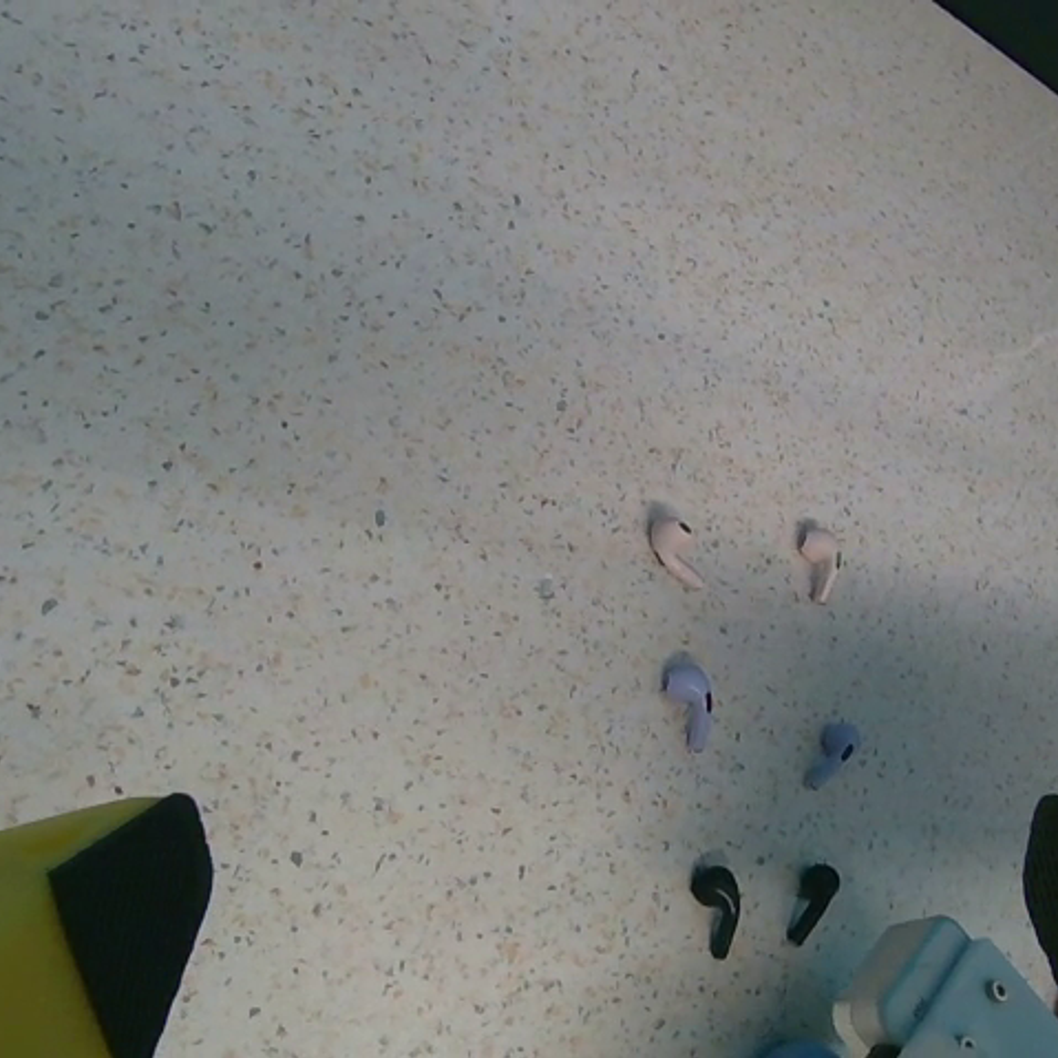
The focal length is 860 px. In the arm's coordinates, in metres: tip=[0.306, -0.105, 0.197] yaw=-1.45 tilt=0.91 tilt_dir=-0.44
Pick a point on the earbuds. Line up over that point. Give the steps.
Earbuds: at (690, 701)
Spot straight below the gripper: (251, 792)
Offset right in the picture ≈ 0.152 m
Offset up in the picture ≈ 0.031 m
Picture right, in the arm's axes = (cos(yaw), sin(yaw)) = (cos(-1.45), sin(-1.45)) = (0.121, -0.993)
Picture up, in the arm's axes = (-sin(yaw), cos(yaw)) = (0.993, 0.121)
Move = offset right · picture right + offset up · picture up = 0.152 · (0.121, -0.993) + 0.031 · (0.993, 0.121) = (0.049, -0.147) m
Target = tip + move = (0.306, -0.105) + (0.049, -0.147) = (0.355, -0.252) m
Distance to move = √(0.049² + (-0.147)²) = 0.155 m
Lined up already (within 0.02 m)? 0.155 ≥ 0.02, so no
